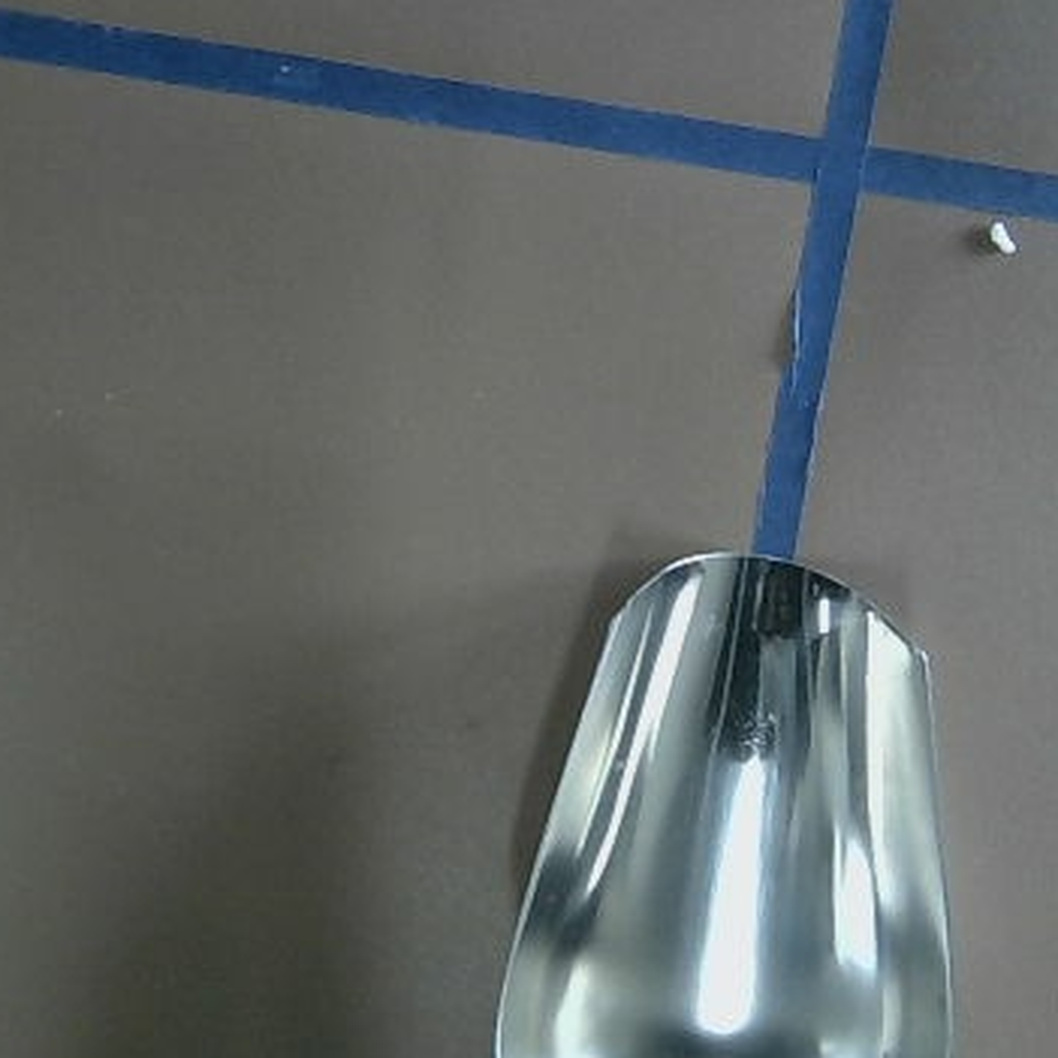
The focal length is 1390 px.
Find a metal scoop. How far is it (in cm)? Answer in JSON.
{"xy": [733, 929], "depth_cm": 30.2}
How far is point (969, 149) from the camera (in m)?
0.307
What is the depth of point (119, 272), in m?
0.304
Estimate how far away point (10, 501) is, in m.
0.310
